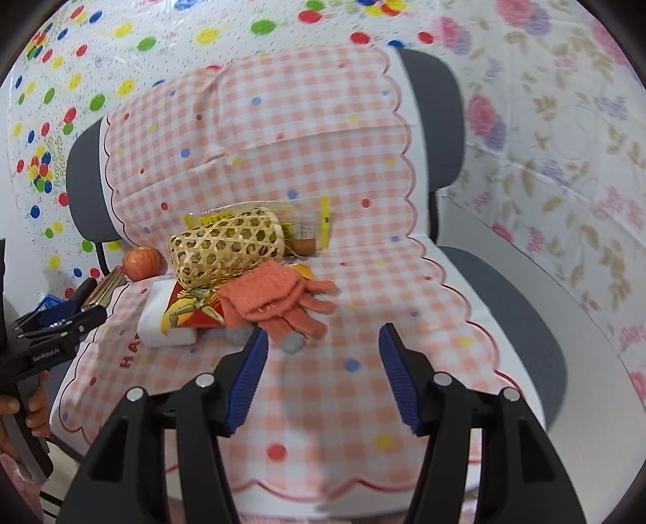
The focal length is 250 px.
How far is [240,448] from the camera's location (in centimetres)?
15.5

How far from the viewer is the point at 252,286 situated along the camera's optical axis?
0.252 metres

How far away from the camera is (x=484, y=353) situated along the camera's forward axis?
20.3 centimetres

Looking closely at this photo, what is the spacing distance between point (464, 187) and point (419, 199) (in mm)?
329

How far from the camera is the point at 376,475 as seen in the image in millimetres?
135

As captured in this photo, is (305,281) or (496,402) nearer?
(496,402)

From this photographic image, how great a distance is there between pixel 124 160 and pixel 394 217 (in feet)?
1.638

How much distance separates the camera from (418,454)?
5.63 inches

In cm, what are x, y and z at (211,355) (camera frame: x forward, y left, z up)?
(22.8, 11.4, -8.6)

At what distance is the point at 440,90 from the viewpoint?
291 mm

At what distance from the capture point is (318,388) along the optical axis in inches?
8.00

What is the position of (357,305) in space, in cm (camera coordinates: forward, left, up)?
(29.1, -4.1, -4.0)

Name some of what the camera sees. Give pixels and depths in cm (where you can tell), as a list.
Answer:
- clear yellow-edged packet [311, 228]
- orange knitted glove [278, 300]: 24.7 cm

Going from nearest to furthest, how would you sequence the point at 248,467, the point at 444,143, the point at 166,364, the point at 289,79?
the point at 248,467, the point at 166,364, the point at 289,79, the point at 444,143

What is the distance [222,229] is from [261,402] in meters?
0.195

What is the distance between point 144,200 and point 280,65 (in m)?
0.321

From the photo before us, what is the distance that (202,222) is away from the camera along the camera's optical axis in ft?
1.084

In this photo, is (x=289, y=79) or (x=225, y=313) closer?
(x=225, y=313)
